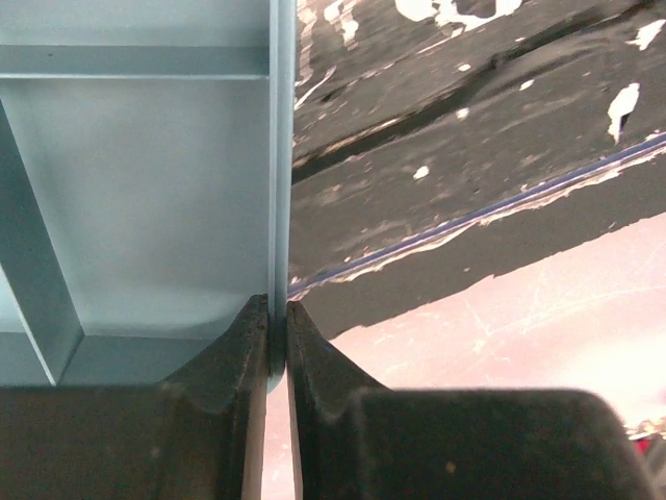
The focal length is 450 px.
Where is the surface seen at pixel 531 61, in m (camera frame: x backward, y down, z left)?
(-0.184, -0.073, -0.077)

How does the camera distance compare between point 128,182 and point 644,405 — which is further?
point 644,405

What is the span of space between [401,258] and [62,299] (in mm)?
160

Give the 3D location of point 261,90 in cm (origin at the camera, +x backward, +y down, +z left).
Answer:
(-11.8, -4.2, 1.9)

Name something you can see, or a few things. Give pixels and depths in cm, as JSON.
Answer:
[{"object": "divided teal tray", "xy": [143, 208], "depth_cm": 14.1}]

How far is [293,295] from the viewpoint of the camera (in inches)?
9.51

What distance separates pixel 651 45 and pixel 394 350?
206mm

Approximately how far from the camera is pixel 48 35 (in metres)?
0.109

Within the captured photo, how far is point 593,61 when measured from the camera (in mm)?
191

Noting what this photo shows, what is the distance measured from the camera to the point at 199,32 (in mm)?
111

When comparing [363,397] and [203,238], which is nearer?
[363,397]

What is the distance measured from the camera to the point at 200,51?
0.356 ft

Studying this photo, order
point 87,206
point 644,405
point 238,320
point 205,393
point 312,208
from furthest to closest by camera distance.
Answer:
point 644,405 > point 312,208 > point 87,206 > point 238,320 > point 205,393

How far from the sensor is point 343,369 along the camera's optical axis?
8.7 centimetres

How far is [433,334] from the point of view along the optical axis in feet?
0.996

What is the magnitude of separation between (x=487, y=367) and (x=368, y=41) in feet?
0.903

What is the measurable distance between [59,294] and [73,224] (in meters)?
0.030

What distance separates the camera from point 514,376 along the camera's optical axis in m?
0.378
